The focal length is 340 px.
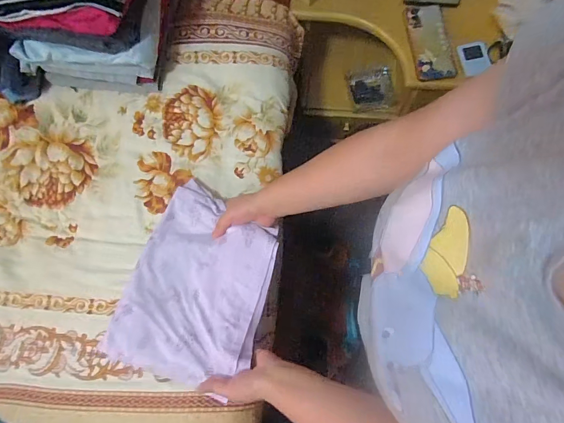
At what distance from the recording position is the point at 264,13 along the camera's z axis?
69.4cm

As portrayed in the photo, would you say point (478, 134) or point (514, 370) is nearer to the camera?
point (514, 370)

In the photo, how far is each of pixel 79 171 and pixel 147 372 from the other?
380 mm

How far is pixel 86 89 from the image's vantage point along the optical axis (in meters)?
0.674

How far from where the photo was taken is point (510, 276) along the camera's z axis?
0.683ft

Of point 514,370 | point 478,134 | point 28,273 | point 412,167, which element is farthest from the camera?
point 28,273

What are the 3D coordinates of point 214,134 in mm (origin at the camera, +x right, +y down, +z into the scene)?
(-124, -143, 637)

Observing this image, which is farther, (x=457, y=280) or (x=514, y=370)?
(x=457, y=280)

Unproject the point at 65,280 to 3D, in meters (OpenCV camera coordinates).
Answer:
(-0.369, 0.118, 0.593)

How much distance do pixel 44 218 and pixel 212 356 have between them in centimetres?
40.4

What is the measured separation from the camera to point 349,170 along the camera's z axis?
418 millimetres

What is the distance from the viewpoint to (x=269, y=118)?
0.635 metres

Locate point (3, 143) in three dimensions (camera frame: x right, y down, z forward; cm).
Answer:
(-51.6, -12.7, 64.9)

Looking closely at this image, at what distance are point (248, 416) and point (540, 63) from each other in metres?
0.576

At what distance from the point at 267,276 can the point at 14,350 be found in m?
0.434

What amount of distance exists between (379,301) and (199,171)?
425 millimetres

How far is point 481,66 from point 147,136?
2.166 ft

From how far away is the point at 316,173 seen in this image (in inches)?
17.64

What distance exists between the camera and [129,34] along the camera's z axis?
0.562 metres

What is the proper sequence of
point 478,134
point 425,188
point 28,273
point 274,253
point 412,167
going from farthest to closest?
point 28,273, point 274,253, point 412,167, point 425,188, point 478,134

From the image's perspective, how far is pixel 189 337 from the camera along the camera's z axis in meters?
0.521

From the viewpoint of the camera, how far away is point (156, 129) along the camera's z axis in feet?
2.110

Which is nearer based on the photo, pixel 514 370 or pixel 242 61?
pixel 514 370
